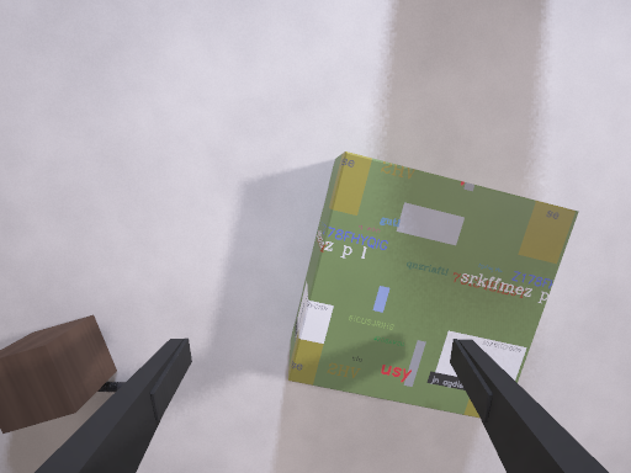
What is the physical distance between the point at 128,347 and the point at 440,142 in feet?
0.641

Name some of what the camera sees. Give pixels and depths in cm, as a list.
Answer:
- cube [52,373]: 14.2 cm
- box [420,282]: 13.6 cm

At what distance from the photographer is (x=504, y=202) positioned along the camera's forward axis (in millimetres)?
132

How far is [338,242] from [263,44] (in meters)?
0.102

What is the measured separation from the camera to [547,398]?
0.633ft

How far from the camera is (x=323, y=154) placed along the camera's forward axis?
0.165m

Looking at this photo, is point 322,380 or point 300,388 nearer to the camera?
point 322,380

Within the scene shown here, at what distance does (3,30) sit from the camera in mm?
150

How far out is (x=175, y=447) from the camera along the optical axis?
0.187m

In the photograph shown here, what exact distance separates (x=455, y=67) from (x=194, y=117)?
130 millimetres

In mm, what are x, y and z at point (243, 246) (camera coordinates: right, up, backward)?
(-37, -5, -171)

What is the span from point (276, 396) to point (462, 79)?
0.193m

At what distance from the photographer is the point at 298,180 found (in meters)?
0.167

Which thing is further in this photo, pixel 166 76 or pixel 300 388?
pixel 300 388

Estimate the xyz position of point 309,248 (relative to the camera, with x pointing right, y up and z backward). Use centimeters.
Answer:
(-0.3, -0.6, -17.2)

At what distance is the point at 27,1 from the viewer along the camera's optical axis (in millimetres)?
149

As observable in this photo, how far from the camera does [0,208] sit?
162 millimetres
